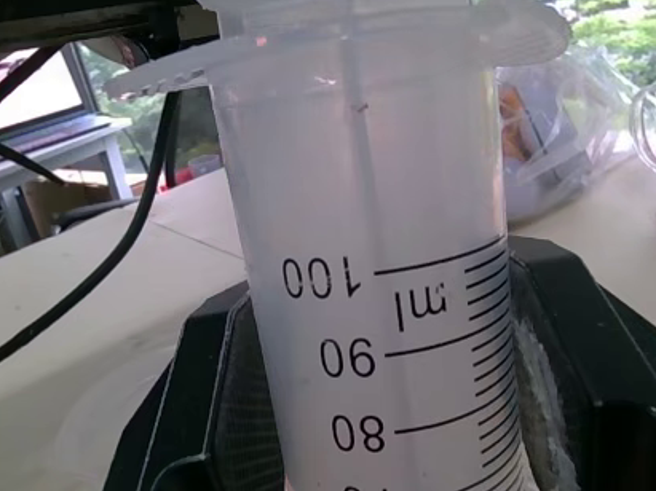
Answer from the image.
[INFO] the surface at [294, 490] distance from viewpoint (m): 0.09
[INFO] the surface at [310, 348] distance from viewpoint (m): 0.08
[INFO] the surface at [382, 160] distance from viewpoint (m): 0.07
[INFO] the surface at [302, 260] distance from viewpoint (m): 0.07
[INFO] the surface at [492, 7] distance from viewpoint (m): 0.07
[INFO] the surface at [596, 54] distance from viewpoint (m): 0.49
